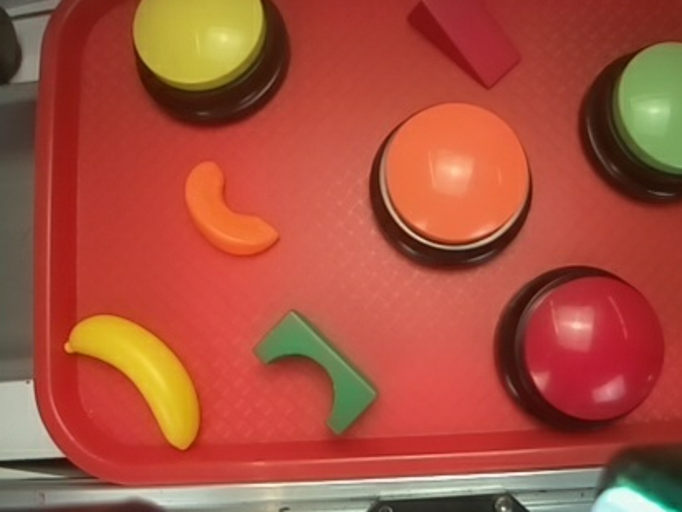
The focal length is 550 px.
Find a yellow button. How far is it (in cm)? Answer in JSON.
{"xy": [204, 37], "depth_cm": 27.9}
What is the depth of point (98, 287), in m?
0.301
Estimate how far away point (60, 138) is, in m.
0.299
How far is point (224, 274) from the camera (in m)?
0.302
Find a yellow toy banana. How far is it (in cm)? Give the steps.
Location: (139, 375)
Opposite edges: (84, 319), (199, 422)
Size in pixels = √((199 - 84)² + (422 - 319)²) = 154 px
Actual size ≈ 8.2 cm
Depth = focal length × actual size / size in pixels = 550 × 8.2 / 154 = 29.3 cm
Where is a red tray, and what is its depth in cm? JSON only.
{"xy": [393, 451], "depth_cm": 28.7}
